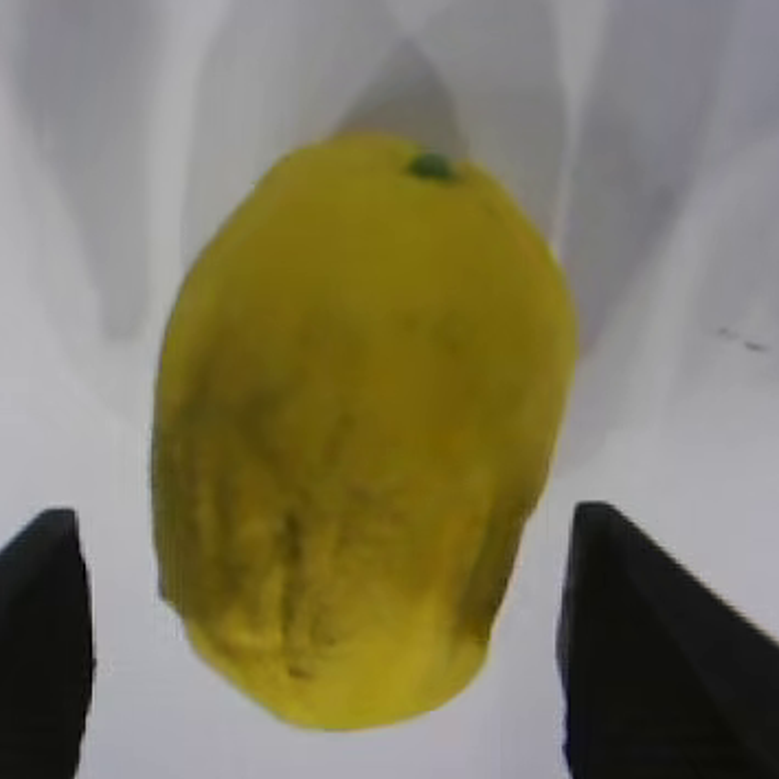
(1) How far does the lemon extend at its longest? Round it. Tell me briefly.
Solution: It comes to about 6 centimetres.
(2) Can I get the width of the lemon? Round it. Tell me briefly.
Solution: I'd put it at 4 centimetres.
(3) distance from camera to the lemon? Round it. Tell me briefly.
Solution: I'd estimate 10 centimetres.
